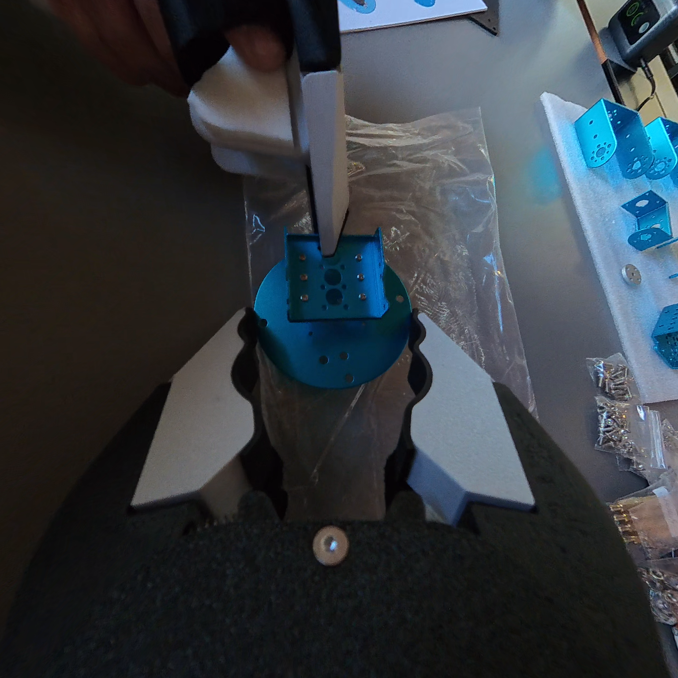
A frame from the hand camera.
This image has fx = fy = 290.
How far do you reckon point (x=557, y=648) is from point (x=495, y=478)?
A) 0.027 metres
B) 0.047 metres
A)
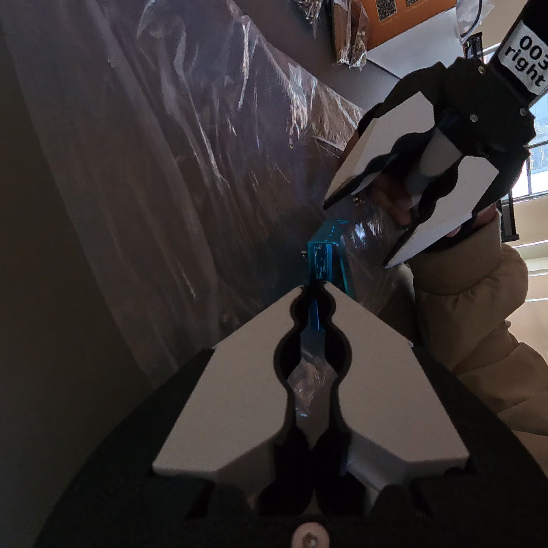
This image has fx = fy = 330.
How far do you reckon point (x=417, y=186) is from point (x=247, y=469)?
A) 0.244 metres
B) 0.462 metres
A)
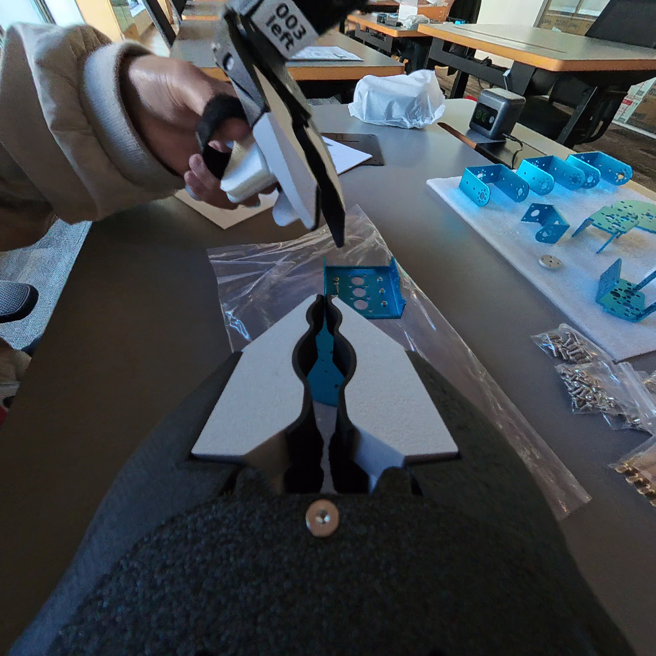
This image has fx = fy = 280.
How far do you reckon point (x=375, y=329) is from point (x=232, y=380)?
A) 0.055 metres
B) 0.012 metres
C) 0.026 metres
A)
